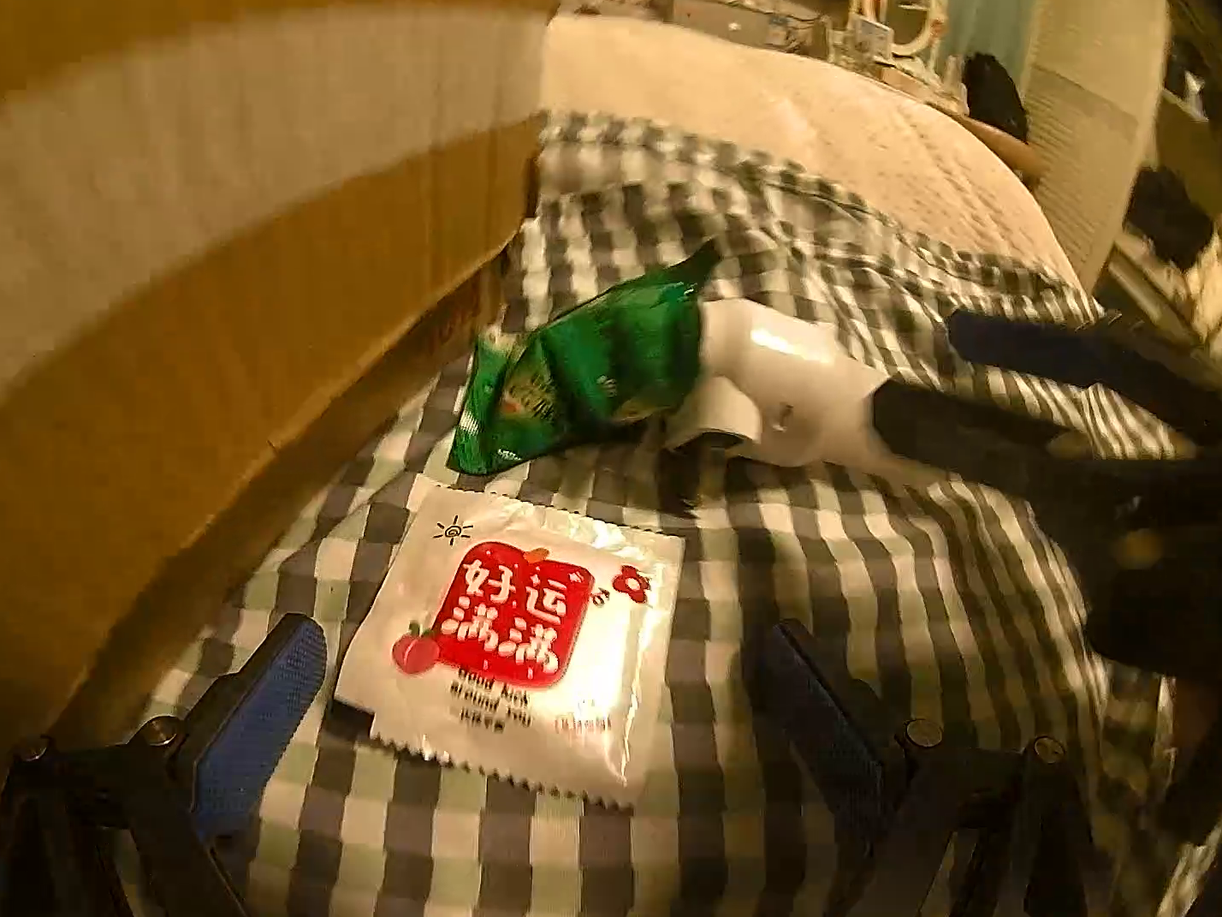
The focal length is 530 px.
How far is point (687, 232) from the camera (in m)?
0.189
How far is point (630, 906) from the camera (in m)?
0.074
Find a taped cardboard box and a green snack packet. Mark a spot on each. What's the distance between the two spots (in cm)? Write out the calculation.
Taped cardboard box: pixel (206, 149), depth ≈ 4.7 cm
Green snack packet: pixel (614, 361), depth ≈ 12.8 cm
Offset across the image ≈ 6.1 cm
Depth offset = 12.8 − 4.7 = 8.1 cm
Total distance = √(offset across the image² + depth offset²) = √(6.1² + 8.1²) = 10.1 cm
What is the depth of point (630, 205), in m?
0.196
